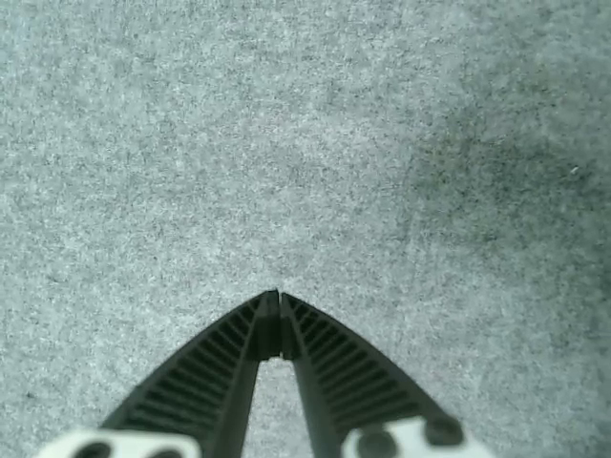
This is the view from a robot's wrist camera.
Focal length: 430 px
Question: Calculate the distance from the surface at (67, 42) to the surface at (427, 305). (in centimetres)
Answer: 27.1 centimetres.

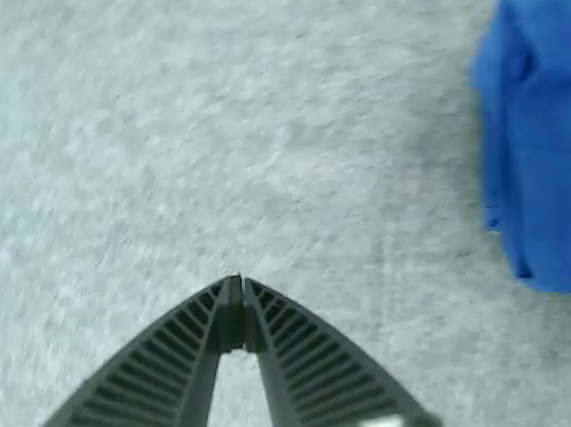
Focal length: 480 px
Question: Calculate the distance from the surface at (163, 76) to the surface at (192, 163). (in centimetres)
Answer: 6.3 centimetres.

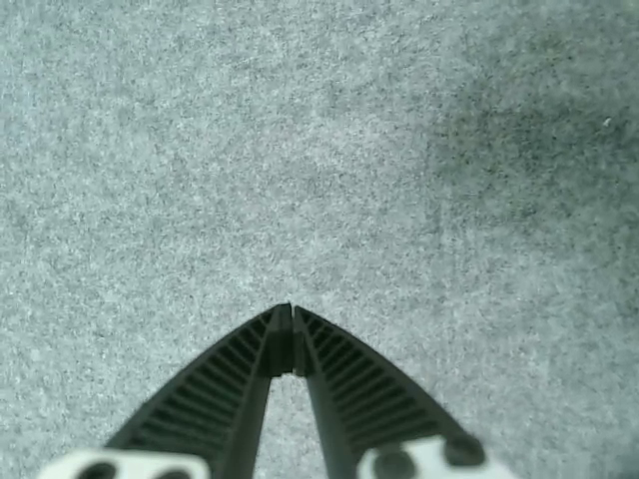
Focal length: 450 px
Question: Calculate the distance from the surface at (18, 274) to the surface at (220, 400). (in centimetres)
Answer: 28.8 centimetres.

